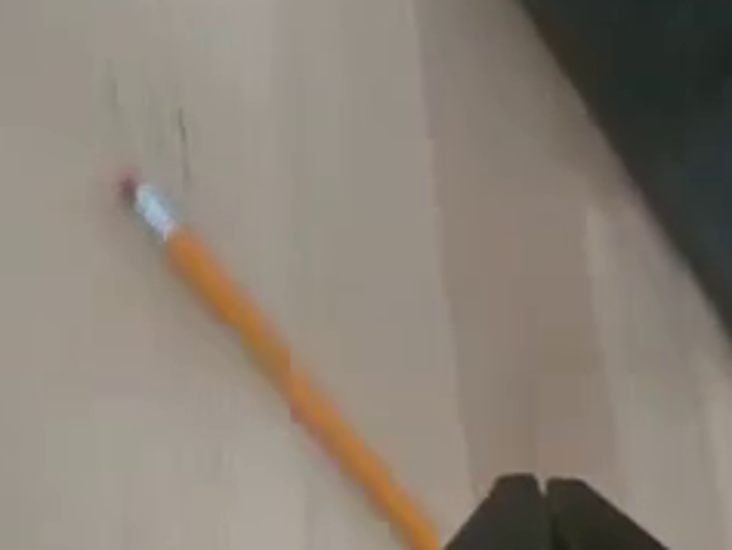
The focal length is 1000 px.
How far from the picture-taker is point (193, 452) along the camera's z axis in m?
0.257

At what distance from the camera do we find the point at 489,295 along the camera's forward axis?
0.299 meters

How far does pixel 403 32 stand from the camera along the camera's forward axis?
328 millimetres

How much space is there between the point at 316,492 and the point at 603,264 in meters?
0.119

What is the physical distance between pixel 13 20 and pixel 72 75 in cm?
2.2

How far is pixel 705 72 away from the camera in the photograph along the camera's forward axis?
32.2 centimetres

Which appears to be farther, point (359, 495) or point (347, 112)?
point (347, 112)

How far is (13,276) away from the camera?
10.38 inches

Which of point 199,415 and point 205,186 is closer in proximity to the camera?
point 199,415

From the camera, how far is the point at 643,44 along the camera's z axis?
0.312 meters

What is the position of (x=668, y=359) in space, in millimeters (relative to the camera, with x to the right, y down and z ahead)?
(94, 26, 307)

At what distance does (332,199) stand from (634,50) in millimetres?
106

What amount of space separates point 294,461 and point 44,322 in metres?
0.072

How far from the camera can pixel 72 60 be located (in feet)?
0.961

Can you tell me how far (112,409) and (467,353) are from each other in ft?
0.326

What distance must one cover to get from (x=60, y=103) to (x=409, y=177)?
0.100 meters

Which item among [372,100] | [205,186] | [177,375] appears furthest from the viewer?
[372,100]

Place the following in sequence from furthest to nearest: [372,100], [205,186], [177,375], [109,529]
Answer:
[372,100], [205,186], [177,375], [109,529]

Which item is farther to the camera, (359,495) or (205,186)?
(205,186)

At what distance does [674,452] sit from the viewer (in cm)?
29.5

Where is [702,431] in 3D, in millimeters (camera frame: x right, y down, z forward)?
(104, 48, 301)

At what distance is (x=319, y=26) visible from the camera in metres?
0.321

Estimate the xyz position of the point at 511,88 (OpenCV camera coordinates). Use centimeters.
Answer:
(4.8, -6.0, 33.1)
